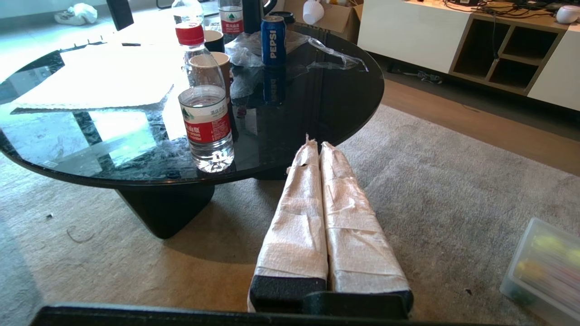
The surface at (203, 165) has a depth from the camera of 43.1 centimetres.
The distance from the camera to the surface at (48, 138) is 50.2 centimetres.
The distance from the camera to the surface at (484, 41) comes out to 141.5 centimetres.
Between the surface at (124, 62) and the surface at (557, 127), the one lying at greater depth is the surface at (557, 127).
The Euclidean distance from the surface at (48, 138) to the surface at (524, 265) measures 109.9 centimetres.
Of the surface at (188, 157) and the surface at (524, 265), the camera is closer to the surface at (188, 157).
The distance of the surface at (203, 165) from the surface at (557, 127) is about 166.7 centimetres.
